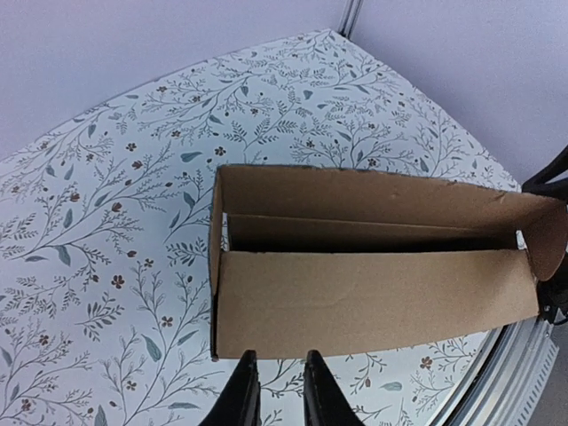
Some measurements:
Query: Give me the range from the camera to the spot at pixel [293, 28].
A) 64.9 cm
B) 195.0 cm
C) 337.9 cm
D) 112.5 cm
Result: A
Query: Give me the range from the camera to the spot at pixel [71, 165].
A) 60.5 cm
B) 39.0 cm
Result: B
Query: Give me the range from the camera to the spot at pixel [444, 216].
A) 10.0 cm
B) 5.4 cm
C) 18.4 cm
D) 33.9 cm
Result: C
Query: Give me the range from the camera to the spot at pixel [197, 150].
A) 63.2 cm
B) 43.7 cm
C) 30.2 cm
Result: B
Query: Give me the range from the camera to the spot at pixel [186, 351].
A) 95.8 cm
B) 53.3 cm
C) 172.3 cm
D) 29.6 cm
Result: D
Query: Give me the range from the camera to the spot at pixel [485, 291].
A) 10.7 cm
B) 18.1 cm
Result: B
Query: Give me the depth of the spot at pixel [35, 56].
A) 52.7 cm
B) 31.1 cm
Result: B
